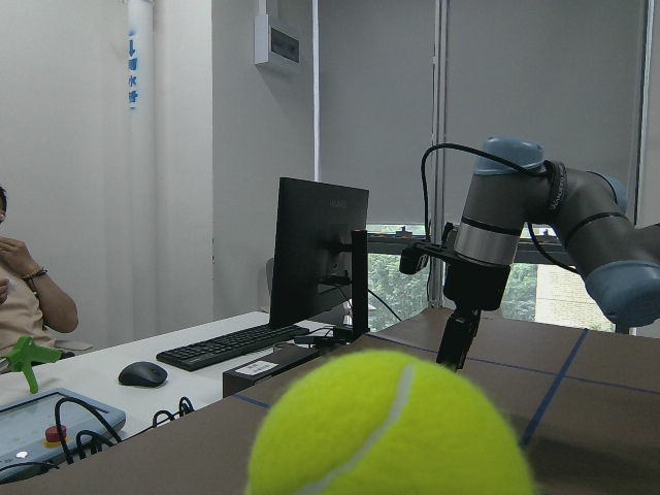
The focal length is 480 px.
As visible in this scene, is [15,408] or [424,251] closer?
[424,251]

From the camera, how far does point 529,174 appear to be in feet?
1.76

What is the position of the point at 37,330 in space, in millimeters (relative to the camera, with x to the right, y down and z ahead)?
(-946, 262, 1544)

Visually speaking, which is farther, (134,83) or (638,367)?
(134,83)

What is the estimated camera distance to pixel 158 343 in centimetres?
134.0

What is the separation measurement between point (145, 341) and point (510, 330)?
0.97 m

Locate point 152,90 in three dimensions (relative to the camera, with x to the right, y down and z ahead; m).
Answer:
(-0.887, -0.794, 2.384)

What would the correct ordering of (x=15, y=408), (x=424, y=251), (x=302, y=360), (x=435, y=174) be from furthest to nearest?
1. (x=435, y=174)
2. (x=302, y=360)
3. (x=15, y=408)
4. (x=424, y=251)

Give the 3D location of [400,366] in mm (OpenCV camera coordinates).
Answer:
(14, 24, 97)

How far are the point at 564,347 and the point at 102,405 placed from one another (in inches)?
36.13

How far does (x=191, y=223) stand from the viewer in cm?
241.8

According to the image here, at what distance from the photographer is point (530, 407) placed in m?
0.70

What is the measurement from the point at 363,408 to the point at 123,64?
9.162ft

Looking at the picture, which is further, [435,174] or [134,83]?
[134,83]

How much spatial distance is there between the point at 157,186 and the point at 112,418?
1.86 m

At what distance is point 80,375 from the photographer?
3.518ft

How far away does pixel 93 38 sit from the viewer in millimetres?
2460

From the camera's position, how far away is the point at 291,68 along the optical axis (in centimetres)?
268.9

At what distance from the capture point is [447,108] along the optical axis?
4.454 ft

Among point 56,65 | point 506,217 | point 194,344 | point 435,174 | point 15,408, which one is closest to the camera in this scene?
point 506,217

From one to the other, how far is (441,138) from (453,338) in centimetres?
90.0

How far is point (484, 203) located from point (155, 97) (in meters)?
2.25

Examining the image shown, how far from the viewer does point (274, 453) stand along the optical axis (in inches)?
3.45
